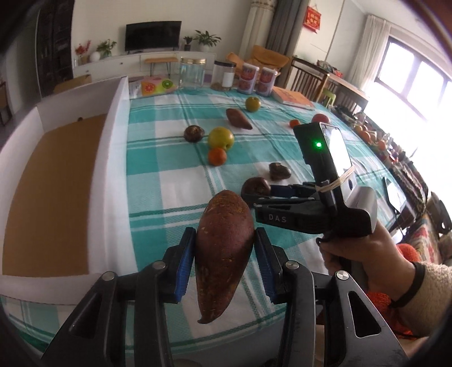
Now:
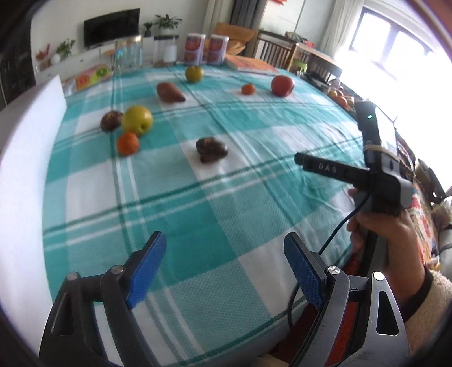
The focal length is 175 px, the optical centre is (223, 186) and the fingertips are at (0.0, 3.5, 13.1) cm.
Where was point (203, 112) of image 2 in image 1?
[265, 140]
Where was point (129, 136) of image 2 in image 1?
[221, 151]
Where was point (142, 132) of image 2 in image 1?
[226, 149]
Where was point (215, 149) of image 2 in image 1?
[284, 172]
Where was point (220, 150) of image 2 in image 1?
[287, 172]
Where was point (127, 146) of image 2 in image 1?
[219, 159]
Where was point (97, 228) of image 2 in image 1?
[196, 217]
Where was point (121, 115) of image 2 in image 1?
[203, 131]
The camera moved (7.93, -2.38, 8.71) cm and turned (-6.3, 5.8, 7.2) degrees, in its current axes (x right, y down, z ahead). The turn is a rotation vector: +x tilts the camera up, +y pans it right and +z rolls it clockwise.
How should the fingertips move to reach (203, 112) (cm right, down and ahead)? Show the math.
Match in image 1: (265, 140)
Lens distortion: too large to triangulate
Depth ≈ 30.1 cm
Right of the camera ≈ -3.8 cm
Down from the camera ≈ -13.8 cm
Offset = (right, down, depth) − fingertips = (-3.8, -13.8, 30.1) − (0.0, 3.5, 13.1) = (-3.8, -17.3, 17.0) cm
Is that point where the fingertips would close? no
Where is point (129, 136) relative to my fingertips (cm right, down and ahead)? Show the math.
Match in image 1: (221, 151)
Lens distortion: too large to triangulate
Depth ≈ 19.8 cm
Right of the camera ≈ -12.3 cm
Down from the camera ≈ -6.6 cm
Offset = (right, down, depth) − fingertips = (-12.3, -6.6, 19.8) − (0.0, 3.5, 13.1) = (-12.3, -10.1, 6.7) cm
Is that point where the fingertips would close? no
